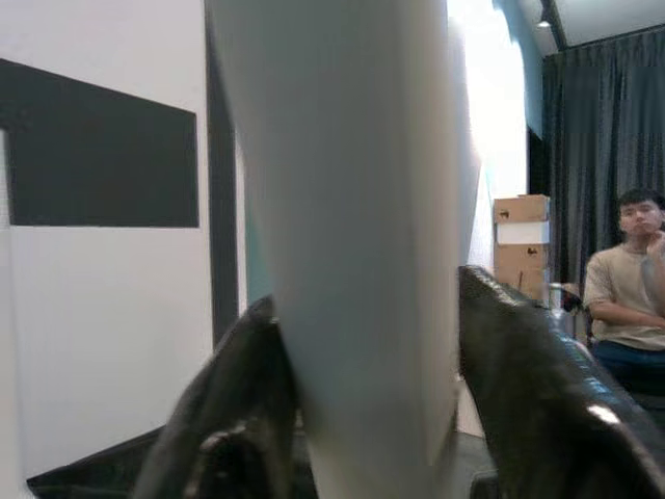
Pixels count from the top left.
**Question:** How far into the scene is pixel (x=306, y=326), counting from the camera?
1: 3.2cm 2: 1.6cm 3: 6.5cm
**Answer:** 3

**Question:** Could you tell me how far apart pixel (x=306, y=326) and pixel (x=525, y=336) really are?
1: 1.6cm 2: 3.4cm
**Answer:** 2

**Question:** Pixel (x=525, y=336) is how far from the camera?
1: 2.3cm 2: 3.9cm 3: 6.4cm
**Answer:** 3

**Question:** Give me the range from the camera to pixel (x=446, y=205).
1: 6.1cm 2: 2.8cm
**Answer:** 1

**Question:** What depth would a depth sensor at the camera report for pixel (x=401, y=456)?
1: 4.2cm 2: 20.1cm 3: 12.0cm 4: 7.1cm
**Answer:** 4

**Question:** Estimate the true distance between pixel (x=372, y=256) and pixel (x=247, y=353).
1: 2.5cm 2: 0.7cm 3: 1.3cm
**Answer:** 1

